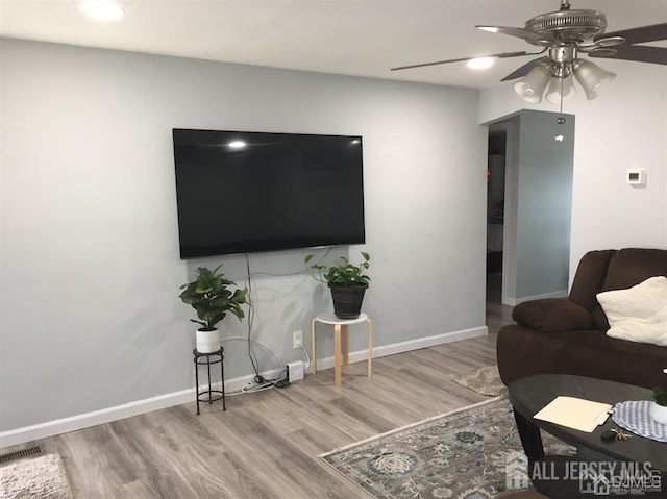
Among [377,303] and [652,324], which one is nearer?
[652,324]

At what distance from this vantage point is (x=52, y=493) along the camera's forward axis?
2.51 metres

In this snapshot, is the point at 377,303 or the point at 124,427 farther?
the point at 377,303

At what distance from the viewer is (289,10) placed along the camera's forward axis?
2.54 metres

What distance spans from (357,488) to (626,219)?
2.77 metres

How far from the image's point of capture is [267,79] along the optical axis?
3.74m

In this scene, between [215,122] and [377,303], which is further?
[377,303]

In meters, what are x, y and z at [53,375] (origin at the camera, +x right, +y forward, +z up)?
(-1.70, 3.14, -0.76)

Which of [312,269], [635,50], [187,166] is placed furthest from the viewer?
[312,269]

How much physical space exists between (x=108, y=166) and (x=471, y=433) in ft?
8.92

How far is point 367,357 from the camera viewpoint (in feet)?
14.5

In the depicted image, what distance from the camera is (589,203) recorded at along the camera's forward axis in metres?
4.04

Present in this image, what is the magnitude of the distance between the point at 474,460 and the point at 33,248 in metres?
2.74

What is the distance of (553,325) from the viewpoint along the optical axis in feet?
11.1

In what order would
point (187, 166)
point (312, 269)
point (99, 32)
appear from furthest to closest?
point (312, 269) → point (187, 166) → point (99, 32)

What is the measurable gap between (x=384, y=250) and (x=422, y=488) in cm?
224

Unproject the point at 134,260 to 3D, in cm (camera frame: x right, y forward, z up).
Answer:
(-128, 334, -7)

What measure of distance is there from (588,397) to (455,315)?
2694 millimetres

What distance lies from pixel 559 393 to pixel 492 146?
569cm

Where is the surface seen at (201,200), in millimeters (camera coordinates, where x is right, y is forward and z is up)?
(-877, 3449, 326)

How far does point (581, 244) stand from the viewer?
4125mm

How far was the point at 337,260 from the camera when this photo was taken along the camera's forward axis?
4.19 m

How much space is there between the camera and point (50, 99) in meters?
3.03
